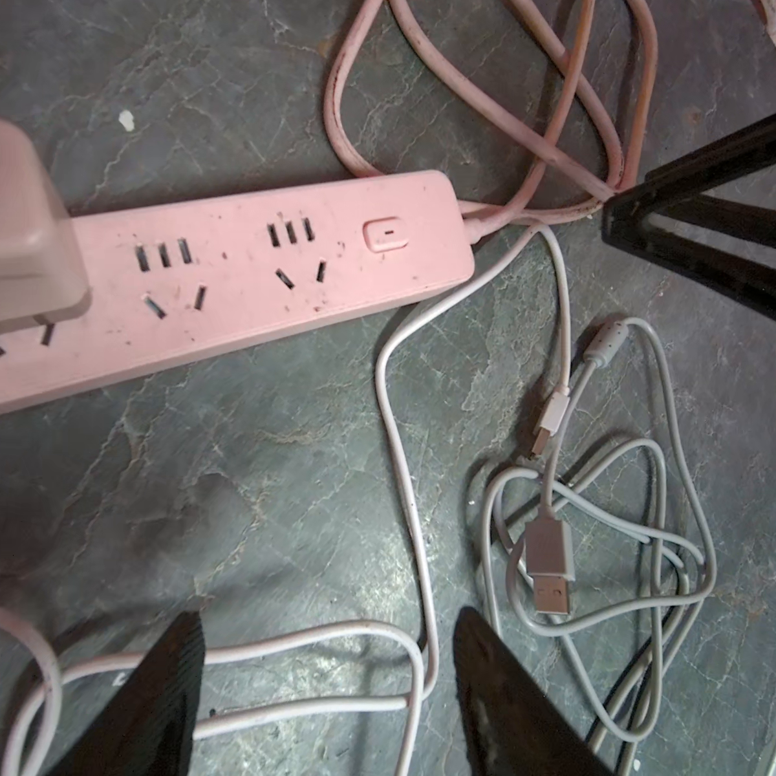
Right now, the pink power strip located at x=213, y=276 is 3.9 in from the gripper tips.
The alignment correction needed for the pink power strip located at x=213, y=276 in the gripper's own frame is 1.4 in left and 2.2 in up.
